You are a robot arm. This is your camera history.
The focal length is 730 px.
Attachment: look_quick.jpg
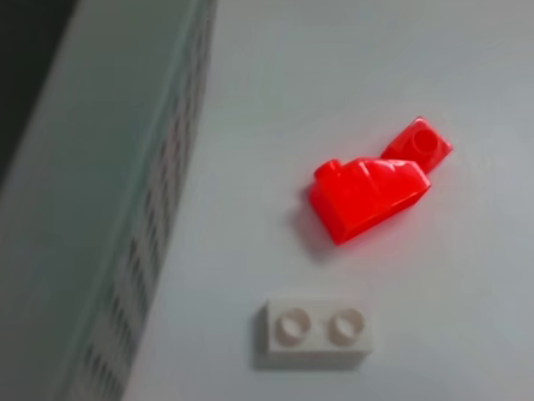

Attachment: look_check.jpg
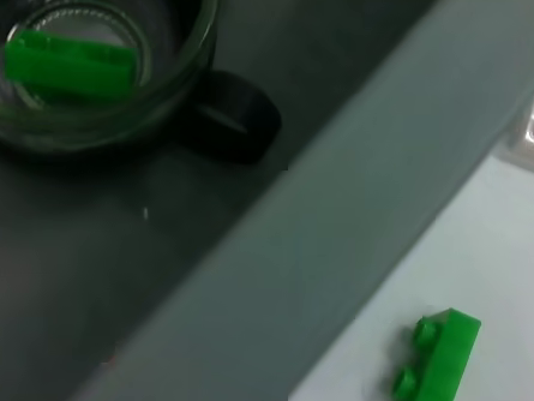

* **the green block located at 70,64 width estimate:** 0.017 m
